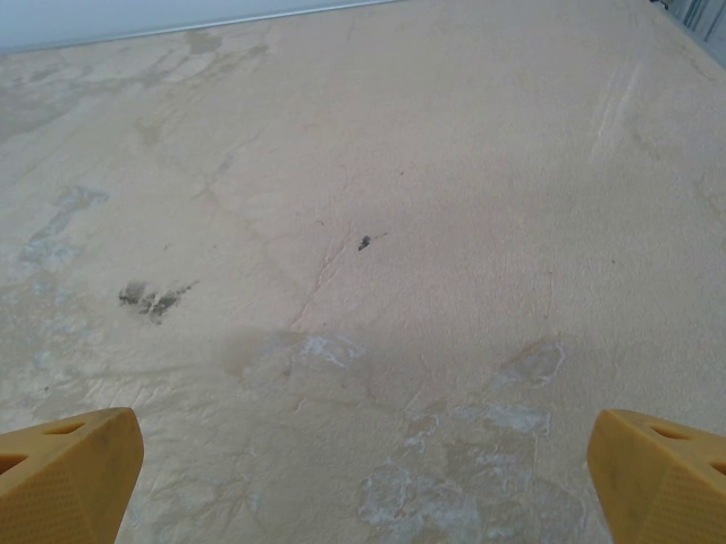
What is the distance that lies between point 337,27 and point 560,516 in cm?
34.0

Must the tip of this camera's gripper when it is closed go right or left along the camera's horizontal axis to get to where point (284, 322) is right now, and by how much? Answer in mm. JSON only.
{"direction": "left", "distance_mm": 32}

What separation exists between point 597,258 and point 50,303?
24.3 centimetres

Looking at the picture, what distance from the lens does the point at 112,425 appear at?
0.09 metres

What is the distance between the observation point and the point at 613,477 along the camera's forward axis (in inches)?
3.40

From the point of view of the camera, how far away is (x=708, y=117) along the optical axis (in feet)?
0.78

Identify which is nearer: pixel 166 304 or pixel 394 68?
pixel 166 304

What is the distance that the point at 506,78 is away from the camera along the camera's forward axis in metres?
0.28

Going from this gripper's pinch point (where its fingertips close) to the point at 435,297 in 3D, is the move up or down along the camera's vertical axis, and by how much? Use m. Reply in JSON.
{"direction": "up", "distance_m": 0.022}

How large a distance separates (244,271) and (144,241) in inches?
2.31

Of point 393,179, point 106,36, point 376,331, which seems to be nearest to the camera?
point 376,331

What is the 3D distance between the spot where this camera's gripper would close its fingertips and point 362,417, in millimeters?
66

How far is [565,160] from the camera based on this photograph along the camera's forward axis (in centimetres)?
22.7

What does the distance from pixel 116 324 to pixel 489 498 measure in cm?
16.2

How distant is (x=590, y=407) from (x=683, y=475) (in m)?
0.09

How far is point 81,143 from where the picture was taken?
0.28 meters

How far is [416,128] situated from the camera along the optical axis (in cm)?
25.4

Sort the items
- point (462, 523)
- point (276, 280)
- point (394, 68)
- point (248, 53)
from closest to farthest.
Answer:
point (462, 523) → point (276, 280) → point (394, 68) → point (248, 53)

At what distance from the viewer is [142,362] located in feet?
0.59

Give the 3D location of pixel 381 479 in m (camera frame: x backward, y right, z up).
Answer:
(-0.144, 0.007, -0.068)

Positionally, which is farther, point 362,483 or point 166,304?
point 166,304

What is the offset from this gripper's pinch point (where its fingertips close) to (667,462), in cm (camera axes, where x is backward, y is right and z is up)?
(2.2, 4.9, 0.3)

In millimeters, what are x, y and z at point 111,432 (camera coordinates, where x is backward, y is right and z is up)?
(-86, -48, -32)

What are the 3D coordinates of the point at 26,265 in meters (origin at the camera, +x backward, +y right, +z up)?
(-0.218, -0.164, 0.002)

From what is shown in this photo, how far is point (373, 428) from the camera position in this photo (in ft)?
0.51

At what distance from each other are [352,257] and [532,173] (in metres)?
0.10

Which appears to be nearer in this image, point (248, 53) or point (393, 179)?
point (393, 179)
